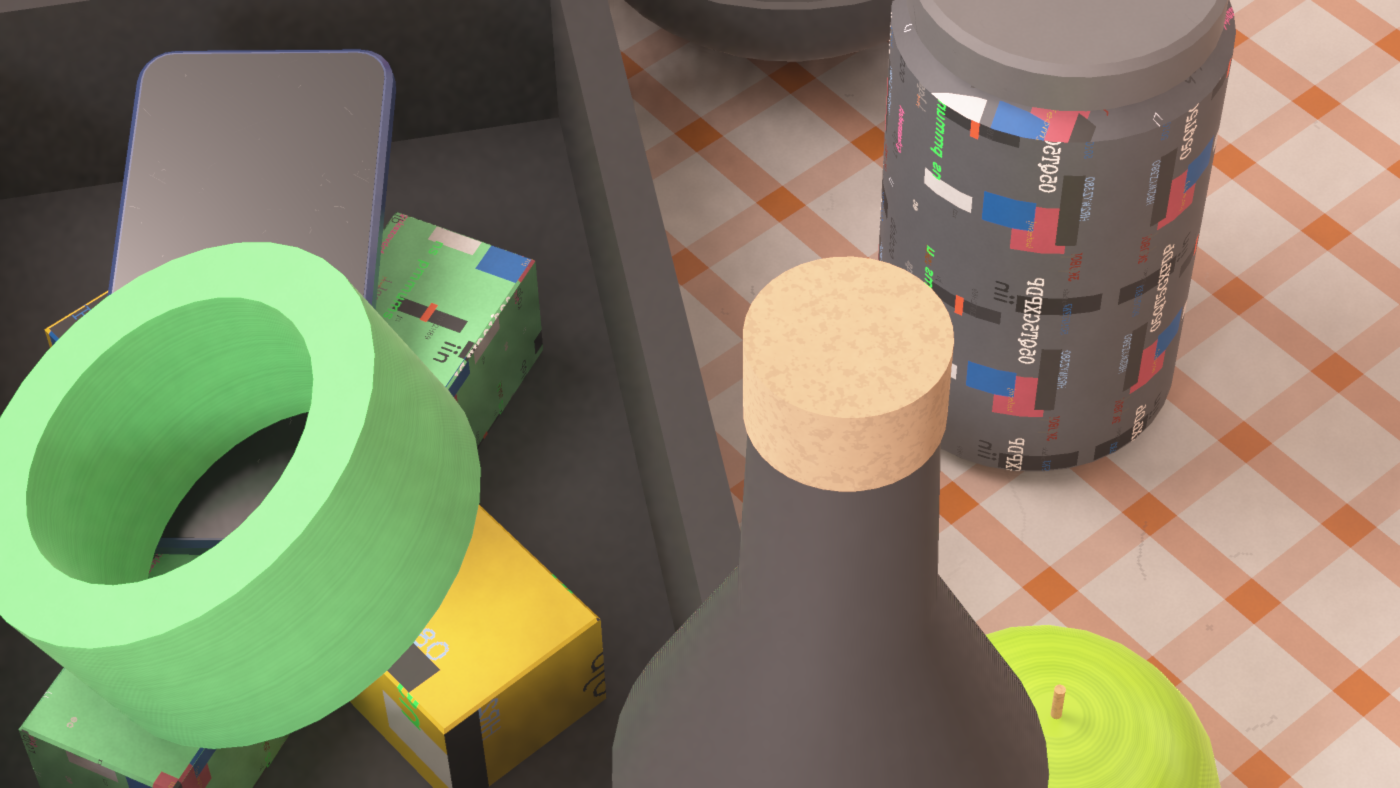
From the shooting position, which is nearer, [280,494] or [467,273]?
[280,494]

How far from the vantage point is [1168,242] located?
0.699m

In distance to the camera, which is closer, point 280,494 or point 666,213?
point 280,494

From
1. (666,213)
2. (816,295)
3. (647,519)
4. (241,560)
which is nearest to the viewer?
(816,295)

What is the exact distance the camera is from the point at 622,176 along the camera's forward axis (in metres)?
0.730

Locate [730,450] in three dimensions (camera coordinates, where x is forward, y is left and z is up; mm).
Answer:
(768, -8, -15)

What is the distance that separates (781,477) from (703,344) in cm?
38.4

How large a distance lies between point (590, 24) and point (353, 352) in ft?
0.585

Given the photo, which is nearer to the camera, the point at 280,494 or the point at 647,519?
the point at 280,494

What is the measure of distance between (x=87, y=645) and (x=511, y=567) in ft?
0.409

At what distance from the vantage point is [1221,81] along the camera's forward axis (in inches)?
26.40

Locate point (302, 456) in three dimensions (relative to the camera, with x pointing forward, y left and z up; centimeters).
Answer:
(60.9, 8.6, -1.4)

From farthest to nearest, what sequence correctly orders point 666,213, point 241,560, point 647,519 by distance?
point 666,213 > point 647,519 > point 241,560

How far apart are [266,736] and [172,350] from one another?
0.097 m

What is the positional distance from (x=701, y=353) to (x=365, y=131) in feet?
0.385

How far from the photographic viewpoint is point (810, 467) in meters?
0.402

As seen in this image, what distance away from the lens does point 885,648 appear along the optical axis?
438 mm

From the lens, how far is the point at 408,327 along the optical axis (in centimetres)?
74.3

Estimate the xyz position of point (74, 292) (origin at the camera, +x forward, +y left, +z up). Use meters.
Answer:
(0.803, 0.178, 0.029)

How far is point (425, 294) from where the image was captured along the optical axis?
0.750m

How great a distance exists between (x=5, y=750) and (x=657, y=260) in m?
0.205

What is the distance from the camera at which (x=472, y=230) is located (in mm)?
816

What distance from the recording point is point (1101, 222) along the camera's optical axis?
67.9cm
